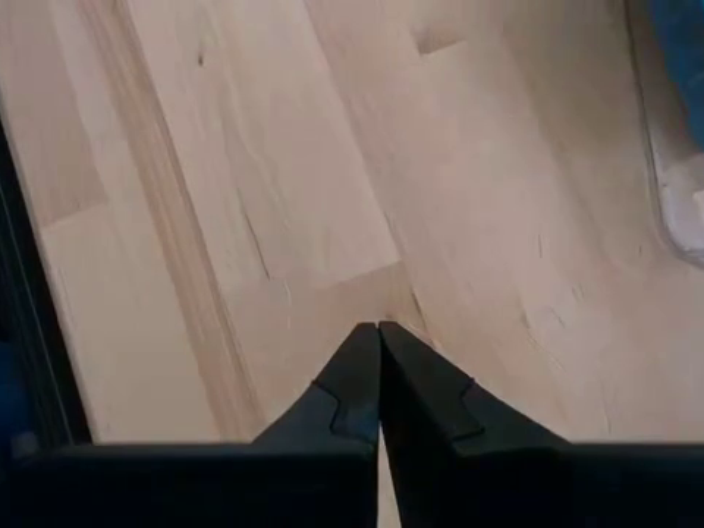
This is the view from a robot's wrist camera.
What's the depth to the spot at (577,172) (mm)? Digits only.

236

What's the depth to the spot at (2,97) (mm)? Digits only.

273

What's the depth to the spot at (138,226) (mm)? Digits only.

258

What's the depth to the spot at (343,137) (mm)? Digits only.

250

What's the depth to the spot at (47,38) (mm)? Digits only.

272

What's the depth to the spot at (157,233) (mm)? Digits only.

257

